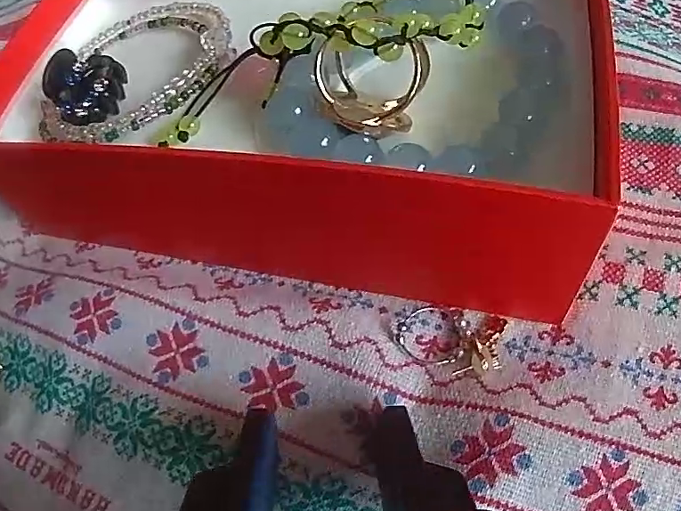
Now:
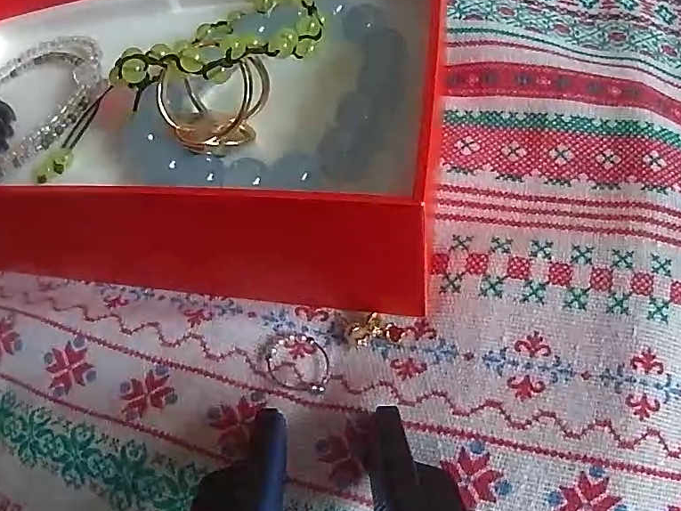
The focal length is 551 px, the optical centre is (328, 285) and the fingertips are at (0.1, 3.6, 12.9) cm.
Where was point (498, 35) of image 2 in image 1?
[624, 47]
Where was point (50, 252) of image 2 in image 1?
[165, 224]
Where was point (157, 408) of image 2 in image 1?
[286, 406]
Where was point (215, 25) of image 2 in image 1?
[361, 4]
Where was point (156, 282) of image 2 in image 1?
[277, 267]
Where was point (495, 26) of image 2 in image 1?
[620, 37]
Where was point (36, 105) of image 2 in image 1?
[150, 70]
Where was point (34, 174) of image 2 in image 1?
[153, 140]
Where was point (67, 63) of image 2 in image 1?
[186, 29]
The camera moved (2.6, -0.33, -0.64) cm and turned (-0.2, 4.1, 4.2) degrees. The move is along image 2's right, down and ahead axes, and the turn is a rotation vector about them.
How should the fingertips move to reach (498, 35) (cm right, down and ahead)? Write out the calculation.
Same point in image 1: (624, 47)
Lens distortion: too large to triangulate
Estimated depth ≈ 17.2 cm
Right of the camera ≈ 6.0 cm
Down from the camera ≈ -8.8 cm
Offset = (right, down, depth) - fingertips = (6.0, -8.8, 17.2) - (0.1, 3.6, 12.9) = (5.9, -12.4, 4.3) cm
If I closed now, would that point be between the fingertips? no
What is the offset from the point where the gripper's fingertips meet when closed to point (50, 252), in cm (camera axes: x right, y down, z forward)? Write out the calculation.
Same point in image 1: (165, 224)
Lens distortion: too large to triangulate
Estimated depth ≈ 14.4 cm
Right of the camera ≈ -8.0 cm
Down from the camera ≈ -1.0 cm
Offset = (right, down, depth) - fingertips = (-8.0, -1.0, 14.4) - (0.1, 3.6, 12.9) = (-8.1, -4.6, 1.5) cm
If I closed now, would that point be between the fingertips? no
